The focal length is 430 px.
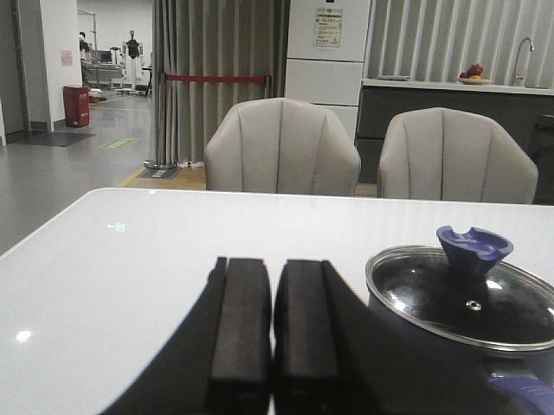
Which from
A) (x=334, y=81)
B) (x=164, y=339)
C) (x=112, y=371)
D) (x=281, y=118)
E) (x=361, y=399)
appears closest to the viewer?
(x=361, y=399)

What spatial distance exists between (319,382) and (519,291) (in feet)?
1.158

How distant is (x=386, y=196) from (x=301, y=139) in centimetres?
30.7

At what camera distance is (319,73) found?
110.41 inches

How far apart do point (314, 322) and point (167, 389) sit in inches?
1.40

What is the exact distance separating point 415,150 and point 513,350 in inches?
41.76

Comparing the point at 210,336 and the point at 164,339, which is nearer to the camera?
the point at 210,336

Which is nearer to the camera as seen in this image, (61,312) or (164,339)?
(164,339)

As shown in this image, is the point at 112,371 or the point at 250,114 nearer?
the point at 112,371

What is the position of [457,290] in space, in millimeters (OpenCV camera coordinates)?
(148, 83, 354)

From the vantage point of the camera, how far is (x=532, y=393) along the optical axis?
0.261 metres

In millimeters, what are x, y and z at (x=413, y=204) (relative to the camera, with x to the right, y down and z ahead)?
(287, 31, 905)

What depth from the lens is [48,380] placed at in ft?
1.226

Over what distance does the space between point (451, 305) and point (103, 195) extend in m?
0.712

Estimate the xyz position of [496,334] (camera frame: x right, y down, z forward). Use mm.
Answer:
(159, 105, 313)

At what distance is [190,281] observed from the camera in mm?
549

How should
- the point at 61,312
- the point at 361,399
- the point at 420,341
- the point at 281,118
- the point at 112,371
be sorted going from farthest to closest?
1. the point at 281,118
2. the point at 61,312
3. the point at 112,371
4. the point at 420,341
5. the point at 361,399

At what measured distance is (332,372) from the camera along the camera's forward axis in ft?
0.263

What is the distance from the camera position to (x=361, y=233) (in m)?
0.736

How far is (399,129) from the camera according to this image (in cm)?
129.6

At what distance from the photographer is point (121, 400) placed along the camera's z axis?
0.063 metres

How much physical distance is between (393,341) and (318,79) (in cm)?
284.4

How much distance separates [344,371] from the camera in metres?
0.078
